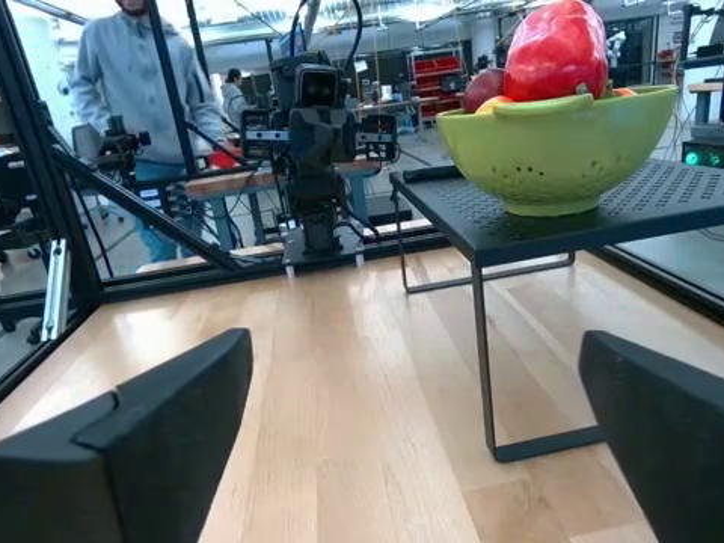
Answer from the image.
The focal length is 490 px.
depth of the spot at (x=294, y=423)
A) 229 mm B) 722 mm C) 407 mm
C
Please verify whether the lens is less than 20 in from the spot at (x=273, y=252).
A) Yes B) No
B
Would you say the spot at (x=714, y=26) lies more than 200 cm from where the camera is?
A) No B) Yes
B
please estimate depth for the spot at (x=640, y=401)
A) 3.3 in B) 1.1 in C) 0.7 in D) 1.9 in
A
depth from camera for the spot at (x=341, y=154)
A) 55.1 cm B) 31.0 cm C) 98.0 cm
A
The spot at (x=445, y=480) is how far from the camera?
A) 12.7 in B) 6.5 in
A
